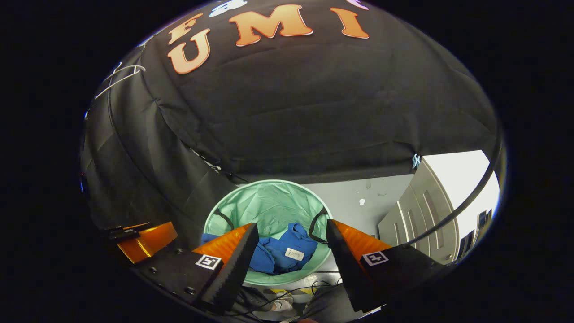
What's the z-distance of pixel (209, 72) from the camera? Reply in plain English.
Roughly 484 mm from the viewpoint.
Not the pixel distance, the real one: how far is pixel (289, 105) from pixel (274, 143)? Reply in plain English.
Straight line: 295 mm.
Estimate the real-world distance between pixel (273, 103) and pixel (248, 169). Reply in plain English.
That's roughly 615 mm.
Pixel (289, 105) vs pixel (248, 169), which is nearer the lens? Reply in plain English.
Pixel (289, 105), it seems.
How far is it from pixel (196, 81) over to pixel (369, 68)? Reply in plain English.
I'd say 883 mm.
